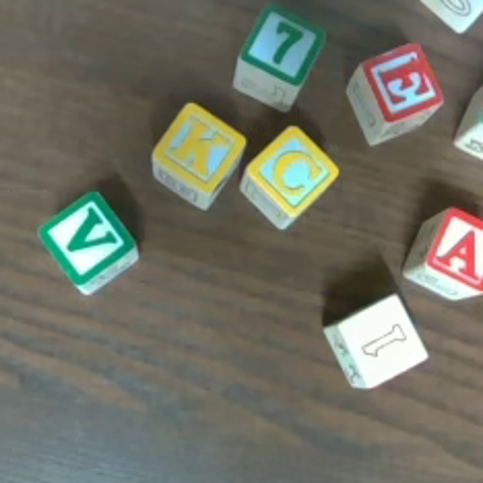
### I'm about to grab the yellow cube at (x=290, y=174). How wide is it?
0.037 m

